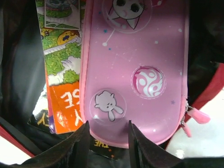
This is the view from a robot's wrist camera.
Find the left/right offset of the pink pencil case at pixel 137,63 relative to the tips of the gripper. No need to be exact. Reply in plain English.
The TCP must translate sideways to align with the pink pencil case at pixel 137,63, by 1 inch right.
